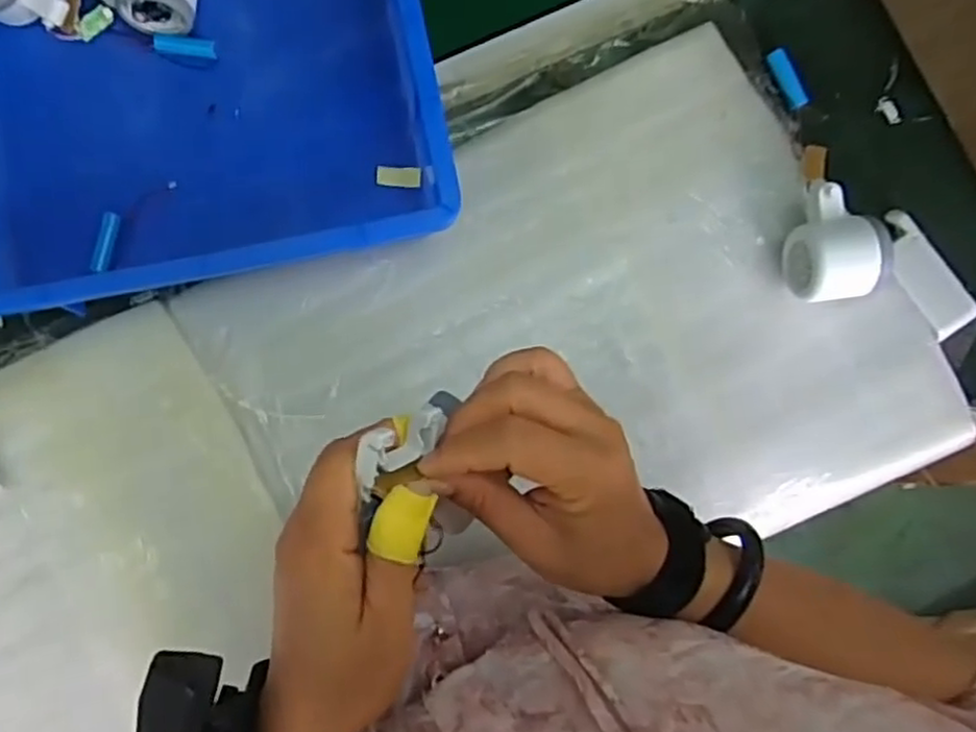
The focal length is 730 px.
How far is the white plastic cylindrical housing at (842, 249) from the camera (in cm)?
55.1
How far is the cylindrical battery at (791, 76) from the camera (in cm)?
59.3
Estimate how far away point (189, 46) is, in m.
0.590
